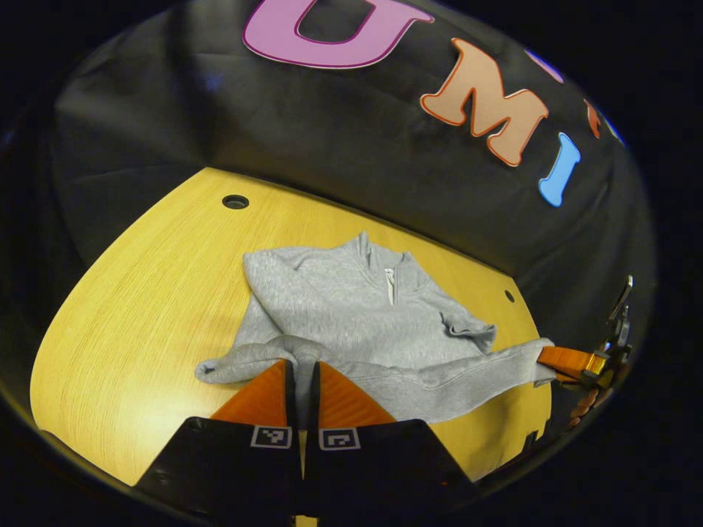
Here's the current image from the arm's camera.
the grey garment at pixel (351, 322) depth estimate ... 27.2 cm
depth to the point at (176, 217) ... 31.0 cm
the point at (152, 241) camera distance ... 25.7 cm
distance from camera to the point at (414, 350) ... 28.9 cm
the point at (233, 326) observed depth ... 23.5 cm
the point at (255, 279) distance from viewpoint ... 26.9 cm
